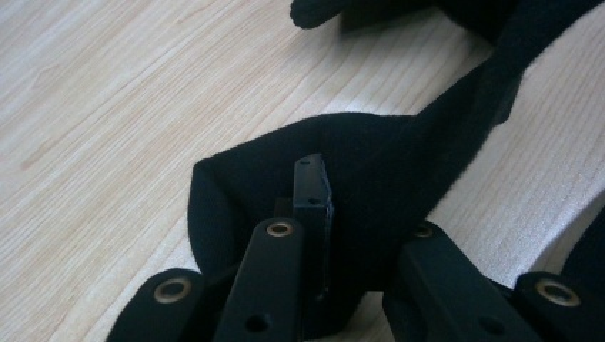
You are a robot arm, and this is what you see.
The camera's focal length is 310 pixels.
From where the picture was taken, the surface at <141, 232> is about 129 millimeters away.
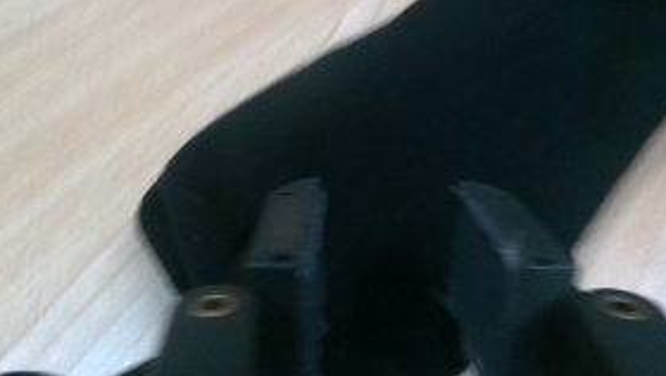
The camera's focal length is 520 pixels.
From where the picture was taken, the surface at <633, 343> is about 62 millimeters away.
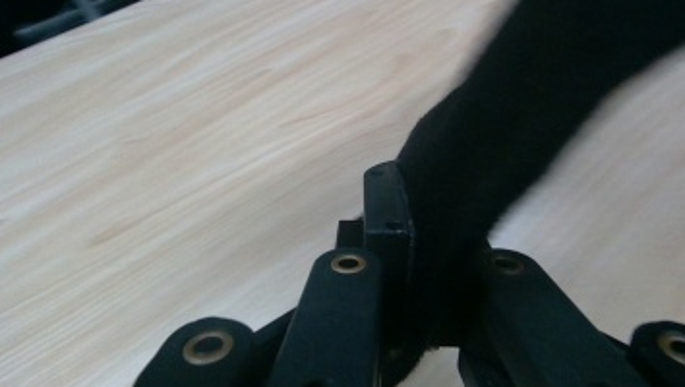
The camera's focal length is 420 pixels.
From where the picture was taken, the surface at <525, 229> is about 186 millimeters away.
